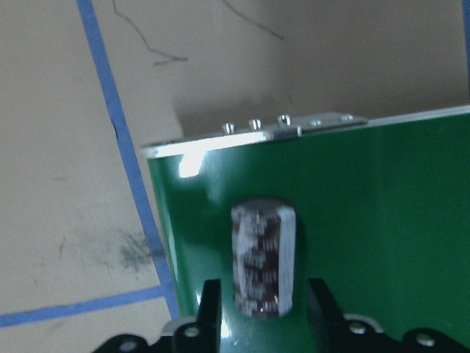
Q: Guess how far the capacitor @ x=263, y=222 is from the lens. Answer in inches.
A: I'd say 6.7 inches.
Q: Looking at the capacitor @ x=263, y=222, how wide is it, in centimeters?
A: Looks like 3.2 centimeters.
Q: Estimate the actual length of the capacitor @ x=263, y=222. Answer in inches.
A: 2.5 inches.
